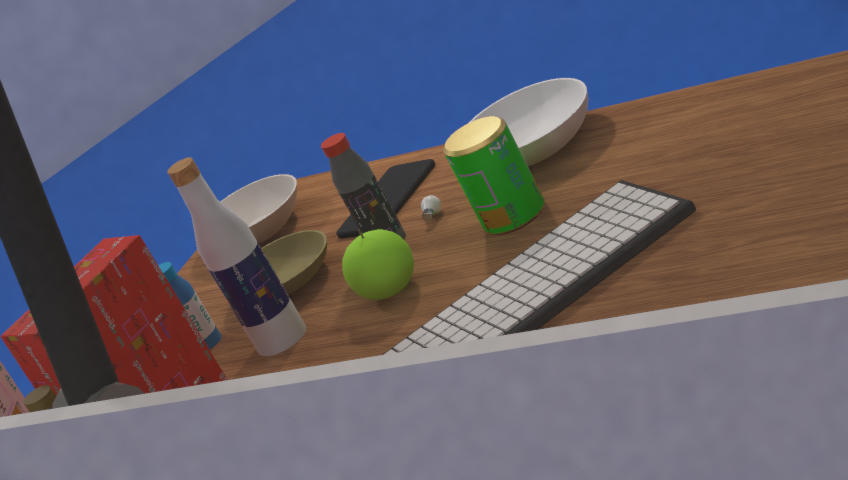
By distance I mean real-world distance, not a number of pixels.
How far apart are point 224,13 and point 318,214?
12.162ft

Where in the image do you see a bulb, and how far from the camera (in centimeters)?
(430, 207), 220.1 centimeters

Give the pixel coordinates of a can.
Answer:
(494,175)

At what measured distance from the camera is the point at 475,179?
2.06 metres

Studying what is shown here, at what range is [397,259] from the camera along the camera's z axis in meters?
2.05

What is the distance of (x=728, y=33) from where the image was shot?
4.35 m

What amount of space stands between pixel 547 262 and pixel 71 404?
505 millimetres

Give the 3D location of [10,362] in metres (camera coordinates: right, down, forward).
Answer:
(-0.989, 0.293, 4.635)

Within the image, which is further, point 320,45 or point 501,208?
point 320,45

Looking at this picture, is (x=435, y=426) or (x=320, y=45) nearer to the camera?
(x=435, y=426)

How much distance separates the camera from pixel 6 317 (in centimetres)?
490.5

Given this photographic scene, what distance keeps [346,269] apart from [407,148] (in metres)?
2.59

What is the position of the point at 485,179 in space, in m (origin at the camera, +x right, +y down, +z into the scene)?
(0.065, -0.064, 2.057)

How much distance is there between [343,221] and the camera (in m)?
2.33

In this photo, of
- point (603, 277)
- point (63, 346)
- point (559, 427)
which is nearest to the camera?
point (559, 427)

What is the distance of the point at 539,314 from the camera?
187.6 centimetres

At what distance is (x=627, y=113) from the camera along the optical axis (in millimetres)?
2215

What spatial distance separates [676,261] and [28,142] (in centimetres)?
407.3

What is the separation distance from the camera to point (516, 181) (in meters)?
2.07
